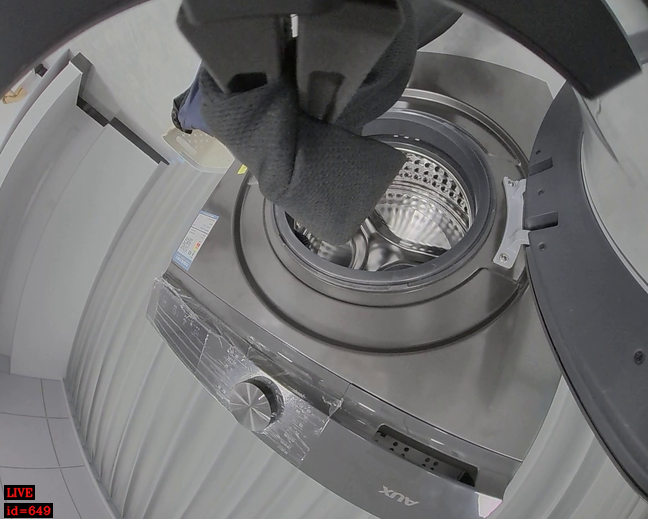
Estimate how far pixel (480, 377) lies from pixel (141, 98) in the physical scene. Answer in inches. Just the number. 79.5
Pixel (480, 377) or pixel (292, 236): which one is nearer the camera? pixel (480, 377)
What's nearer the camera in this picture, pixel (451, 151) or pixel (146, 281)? pixel (451, 151)
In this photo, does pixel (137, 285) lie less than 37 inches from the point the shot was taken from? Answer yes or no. No
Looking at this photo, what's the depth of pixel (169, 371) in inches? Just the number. 34.4
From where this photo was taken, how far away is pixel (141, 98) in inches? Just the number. 38.7
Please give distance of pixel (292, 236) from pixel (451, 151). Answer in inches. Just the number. 11.8
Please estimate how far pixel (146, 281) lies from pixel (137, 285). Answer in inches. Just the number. 4.9
